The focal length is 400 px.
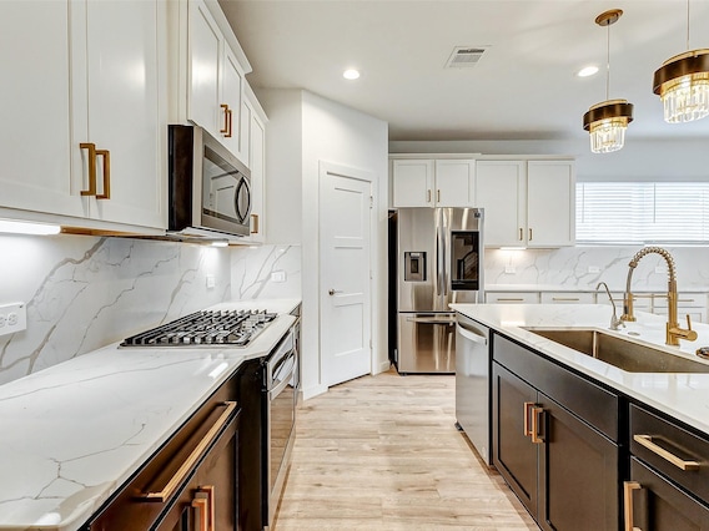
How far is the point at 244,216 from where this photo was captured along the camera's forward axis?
220cm

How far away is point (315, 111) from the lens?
358cm

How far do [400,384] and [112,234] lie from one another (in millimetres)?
3044

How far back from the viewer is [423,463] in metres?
2.40

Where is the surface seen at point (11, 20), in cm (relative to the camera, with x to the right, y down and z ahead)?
(-67, -48, 77)

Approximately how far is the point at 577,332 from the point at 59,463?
2.19m

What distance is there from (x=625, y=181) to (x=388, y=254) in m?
3.19

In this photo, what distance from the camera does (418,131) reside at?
4.69 meters

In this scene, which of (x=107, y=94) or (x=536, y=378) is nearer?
(x=107, y=94)

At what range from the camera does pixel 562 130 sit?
4689 millimetres

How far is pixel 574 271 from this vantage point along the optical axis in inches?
197

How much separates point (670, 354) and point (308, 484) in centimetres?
182

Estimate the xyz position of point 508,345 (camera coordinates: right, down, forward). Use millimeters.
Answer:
(767, 402, 1985)

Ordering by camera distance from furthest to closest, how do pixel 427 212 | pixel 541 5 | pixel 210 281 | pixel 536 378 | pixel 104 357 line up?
pixel 427 212
pixel 210 281
pixel 541 5
pixel 536 378
pixel 104 357

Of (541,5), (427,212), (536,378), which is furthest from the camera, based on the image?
(427,212)

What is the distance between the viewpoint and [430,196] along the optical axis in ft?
15.0

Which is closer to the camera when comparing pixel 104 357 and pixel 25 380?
pixel 25 380

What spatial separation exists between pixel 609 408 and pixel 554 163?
4.17 m

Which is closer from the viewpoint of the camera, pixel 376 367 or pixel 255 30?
pixel 255 30

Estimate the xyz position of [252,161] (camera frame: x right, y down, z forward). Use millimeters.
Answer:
(-743, -759, 2883)

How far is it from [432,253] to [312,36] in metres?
2.35

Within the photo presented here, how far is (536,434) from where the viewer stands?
1.64 m

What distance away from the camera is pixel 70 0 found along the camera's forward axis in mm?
935
